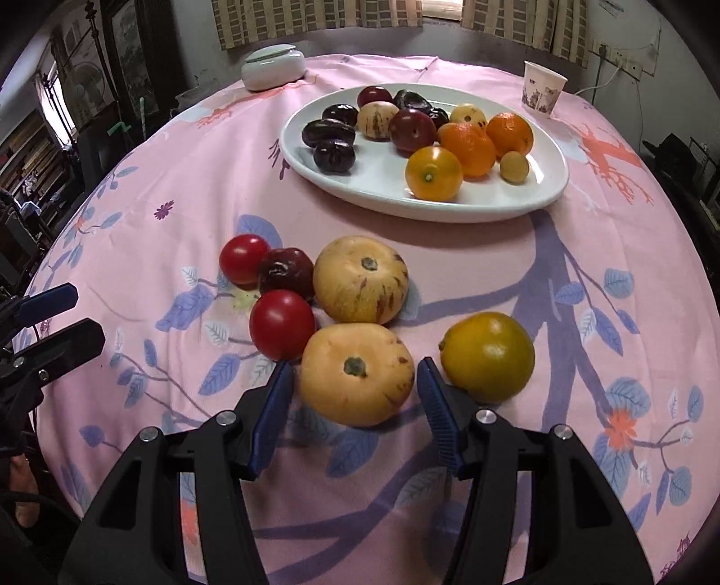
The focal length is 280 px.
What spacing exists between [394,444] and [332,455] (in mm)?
27

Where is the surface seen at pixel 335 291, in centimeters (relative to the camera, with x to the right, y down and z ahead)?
(-0.9, -0.1, 11.9)

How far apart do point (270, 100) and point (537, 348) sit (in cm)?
48.8

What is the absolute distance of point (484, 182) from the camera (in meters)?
0.189

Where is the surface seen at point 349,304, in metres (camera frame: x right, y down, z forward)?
(-0.003, 0.004, 0.117)

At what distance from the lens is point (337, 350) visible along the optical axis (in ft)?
0.337

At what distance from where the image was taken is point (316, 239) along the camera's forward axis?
0.570 feet

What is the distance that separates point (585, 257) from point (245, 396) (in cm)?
22.4

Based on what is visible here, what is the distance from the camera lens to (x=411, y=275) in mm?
155

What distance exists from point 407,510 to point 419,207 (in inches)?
5.77

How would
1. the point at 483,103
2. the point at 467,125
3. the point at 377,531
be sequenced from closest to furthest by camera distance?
the point at 377,531
the point at 467,125
the point at 483,103

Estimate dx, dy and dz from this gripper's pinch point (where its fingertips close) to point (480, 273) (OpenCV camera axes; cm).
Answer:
(7.2, -4.9, 2.3)

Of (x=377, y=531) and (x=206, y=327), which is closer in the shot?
(x=377, y=531)

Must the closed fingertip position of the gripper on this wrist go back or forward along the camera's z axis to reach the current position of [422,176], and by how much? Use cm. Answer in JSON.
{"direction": "forward", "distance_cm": 2.2}

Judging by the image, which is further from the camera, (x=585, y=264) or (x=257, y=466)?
(x=585, y=264)

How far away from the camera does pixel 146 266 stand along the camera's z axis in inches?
7.08

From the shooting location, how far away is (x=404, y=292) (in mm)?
127

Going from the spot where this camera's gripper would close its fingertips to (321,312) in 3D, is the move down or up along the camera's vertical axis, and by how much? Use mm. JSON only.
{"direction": "up", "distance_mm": 27}

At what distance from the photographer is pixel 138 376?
0.422ft

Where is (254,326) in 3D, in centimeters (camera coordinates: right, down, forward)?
(-4.7, 1.5, 12.1)

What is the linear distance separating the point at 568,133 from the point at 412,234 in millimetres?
331

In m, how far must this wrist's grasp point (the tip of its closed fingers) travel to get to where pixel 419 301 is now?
0.049

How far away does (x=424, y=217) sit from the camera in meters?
0.150

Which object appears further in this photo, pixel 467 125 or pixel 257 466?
pixel 467 125

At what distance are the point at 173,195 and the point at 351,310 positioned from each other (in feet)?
0.819

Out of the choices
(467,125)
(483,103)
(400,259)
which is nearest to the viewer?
(400,259)

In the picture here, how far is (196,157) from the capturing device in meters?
0.274
